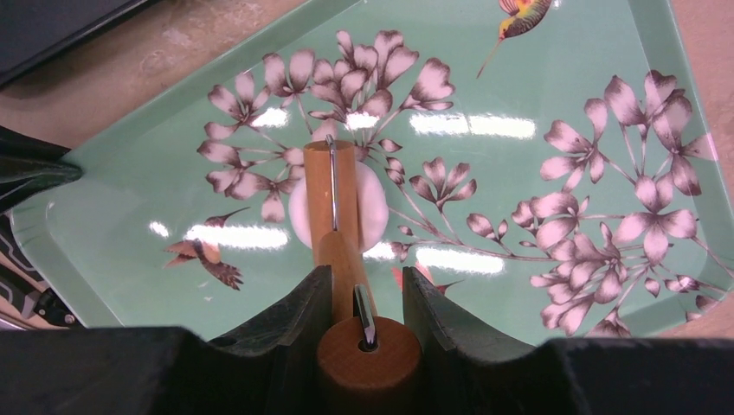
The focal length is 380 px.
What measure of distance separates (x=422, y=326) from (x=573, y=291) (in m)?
0.22

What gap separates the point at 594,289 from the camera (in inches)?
10.76

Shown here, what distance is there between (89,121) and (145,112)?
0.157 feet

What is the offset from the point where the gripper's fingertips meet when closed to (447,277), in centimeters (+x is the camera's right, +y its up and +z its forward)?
(5.5, -2.1, 12.5)

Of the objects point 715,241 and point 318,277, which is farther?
point 715,241

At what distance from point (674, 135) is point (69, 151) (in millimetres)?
401

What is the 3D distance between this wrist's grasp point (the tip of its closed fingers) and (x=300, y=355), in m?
0.07

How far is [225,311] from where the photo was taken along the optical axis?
28.8cm

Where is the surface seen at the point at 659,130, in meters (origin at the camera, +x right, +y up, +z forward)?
(0.185, 0.053, 0.240)

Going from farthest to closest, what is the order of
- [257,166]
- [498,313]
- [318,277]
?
[498,313], [257,166], [318,277]

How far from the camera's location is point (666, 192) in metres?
0.25

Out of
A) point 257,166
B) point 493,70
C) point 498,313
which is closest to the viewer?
point 493,70

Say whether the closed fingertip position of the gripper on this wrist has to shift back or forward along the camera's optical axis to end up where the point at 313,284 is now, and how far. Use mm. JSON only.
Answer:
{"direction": "back", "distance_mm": 30}

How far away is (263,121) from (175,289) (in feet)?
0.48

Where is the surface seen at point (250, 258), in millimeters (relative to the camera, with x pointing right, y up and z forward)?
(-90, -33, 274)

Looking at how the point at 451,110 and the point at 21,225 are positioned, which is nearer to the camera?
the point at 451,110

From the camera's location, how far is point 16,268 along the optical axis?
285 millimetres

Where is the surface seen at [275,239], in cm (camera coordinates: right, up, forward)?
(-7.0, -1.9, 26.9)

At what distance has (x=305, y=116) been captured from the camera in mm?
246

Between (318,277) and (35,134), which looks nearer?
(318,277)

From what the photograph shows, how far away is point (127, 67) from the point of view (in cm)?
24.3

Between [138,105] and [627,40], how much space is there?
315mm

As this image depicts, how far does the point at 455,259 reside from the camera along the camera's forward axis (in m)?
0.27

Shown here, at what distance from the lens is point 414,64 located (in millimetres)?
235

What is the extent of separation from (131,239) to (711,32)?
406 mm

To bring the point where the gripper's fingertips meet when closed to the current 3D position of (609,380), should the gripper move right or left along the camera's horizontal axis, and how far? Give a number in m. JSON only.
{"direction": "right", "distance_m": 0.022}

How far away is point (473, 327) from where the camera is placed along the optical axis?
0.280 feet
